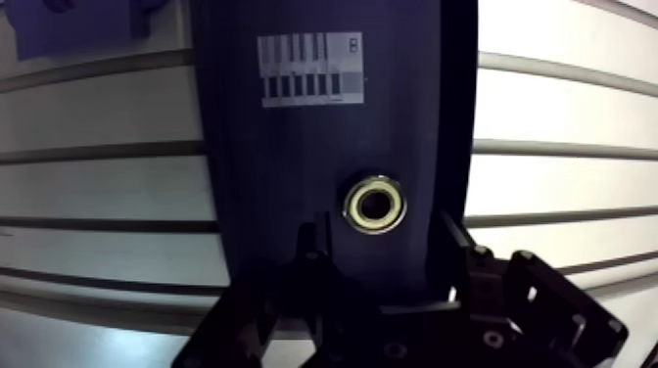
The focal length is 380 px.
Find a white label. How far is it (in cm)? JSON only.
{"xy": [309, 62], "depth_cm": 17.4}
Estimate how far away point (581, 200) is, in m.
0.218
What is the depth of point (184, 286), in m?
0.240
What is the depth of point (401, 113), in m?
0.185
